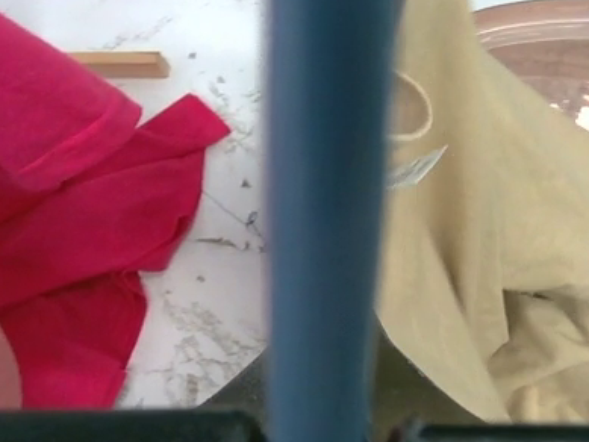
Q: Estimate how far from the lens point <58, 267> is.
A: 46.6 cm
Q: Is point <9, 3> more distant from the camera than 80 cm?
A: nope
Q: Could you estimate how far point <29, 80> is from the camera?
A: 29.5 cm
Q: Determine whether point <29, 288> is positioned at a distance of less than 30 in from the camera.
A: yep
